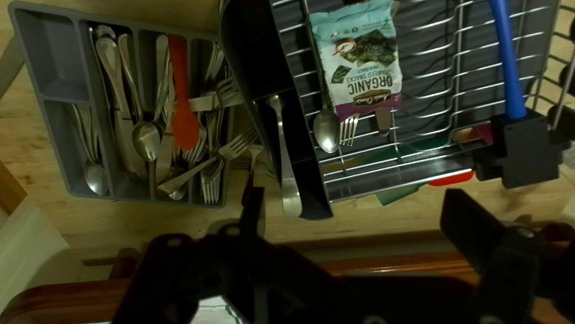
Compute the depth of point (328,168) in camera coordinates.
53.7 cm from the camera.
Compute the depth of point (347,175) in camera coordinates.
51.6 cm from the camera.
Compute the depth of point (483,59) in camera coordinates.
43.2 cm from the camera.
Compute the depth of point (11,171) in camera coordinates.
56.8 cm from the camera.
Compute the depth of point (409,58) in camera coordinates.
41.8 cm from the camera.
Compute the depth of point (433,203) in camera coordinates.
66.6 cm from the camera.
